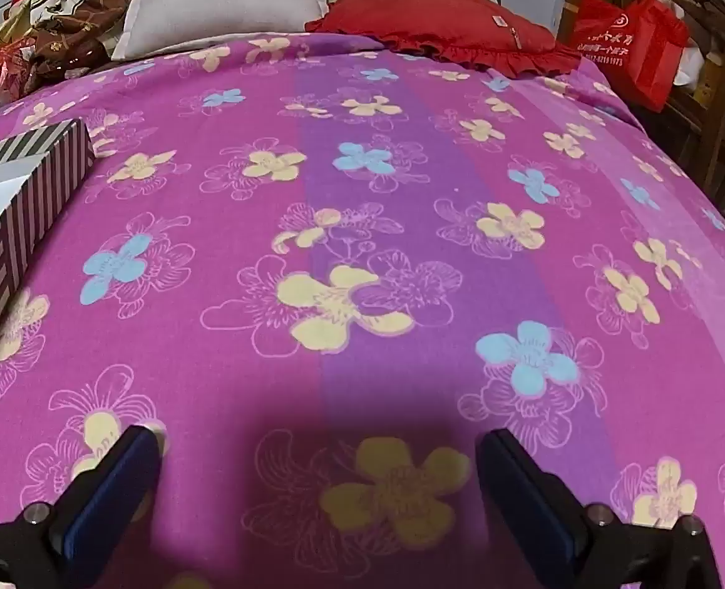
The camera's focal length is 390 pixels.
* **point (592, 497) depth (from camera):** 104 mm.
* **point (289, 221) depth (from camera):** 176 mm.
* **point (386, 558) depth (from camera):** 90 mm.
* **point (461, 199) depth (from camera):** 202 mm.
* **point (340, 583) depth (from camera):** 84 mm.
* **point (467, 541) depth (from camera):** 95 mm.
